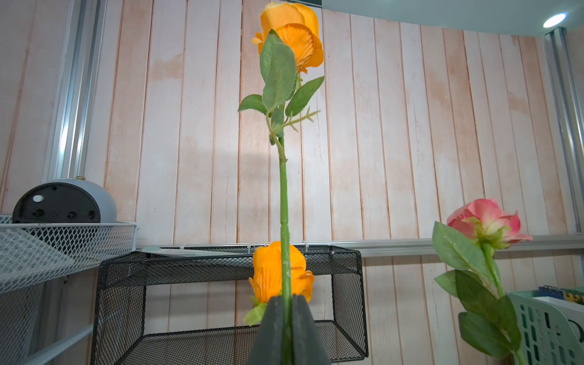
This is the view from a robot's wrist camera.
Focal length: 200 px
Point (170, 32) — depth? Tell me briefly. Its depth is about 0.447 m.
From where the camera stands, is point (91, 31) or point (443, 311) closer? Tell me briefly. Point (91, 31) is nearer the lens.
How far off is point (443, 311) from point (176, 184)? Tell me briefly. roughly 0.634 m
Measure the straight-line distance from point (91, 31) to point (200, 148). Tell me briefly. Roughly 0.292 m.
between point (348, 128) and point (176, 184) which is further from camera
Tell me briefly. Point (348, 128), by depth.
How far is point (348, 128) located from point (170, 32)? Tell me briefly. I get 0.446 m.
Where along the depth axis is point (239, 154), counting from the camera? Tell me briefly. I'd estimate 0.437 m.
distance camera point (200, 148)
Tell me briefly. Point (200, 148) sits about 0.423 m away.
